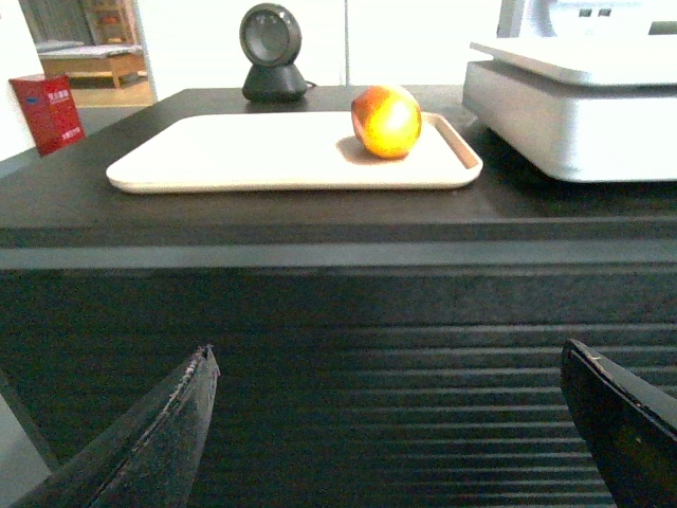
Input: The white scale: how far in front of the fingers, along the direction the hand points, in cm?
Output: 21.2 centimetres from the fingertips.
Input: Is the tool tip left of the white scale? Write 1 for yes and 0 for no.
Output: 1
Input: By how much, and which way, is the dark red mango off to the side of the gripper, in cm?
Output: Something like 2.6 centimetres right.
